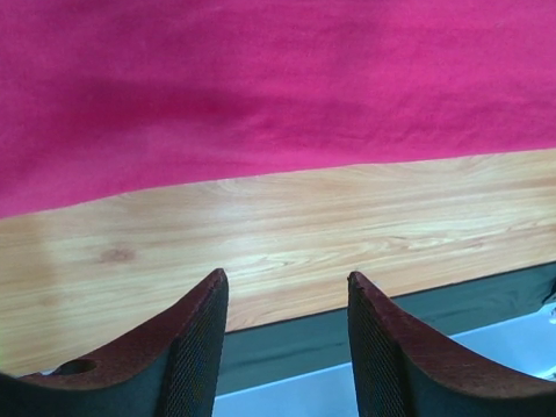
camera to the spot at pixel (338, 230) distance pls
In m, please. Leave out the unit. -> 0.266
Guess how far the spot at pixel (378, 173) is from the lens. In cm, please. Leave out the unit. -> 23.6
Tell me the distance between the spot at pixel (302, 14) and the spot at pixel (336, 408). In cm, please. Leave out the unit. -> 55.2
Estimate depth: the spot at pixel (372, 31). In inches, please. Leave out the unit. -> 6.5
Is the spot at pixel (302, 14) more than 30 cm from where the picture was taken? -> No.
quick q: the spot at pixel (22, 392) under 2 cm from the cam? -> No.
